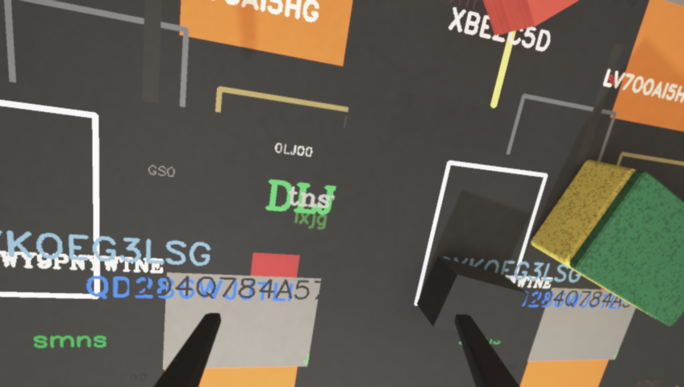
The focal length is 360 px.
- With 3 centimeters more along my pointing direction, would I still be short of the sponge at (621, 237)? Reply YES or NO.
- YES
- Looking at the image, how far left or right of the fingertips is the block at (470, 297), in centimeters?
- 7.3 centimeters to the right
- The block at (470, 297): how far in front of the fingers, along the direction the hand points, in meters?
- 0.049 meters
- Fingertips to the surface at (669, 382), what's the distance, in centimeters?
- 33.3 centimeters
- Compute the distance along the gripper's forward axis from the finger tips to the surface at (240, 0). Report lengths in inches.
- 3.1 inches
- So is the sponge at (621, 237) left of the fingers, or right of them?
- Right
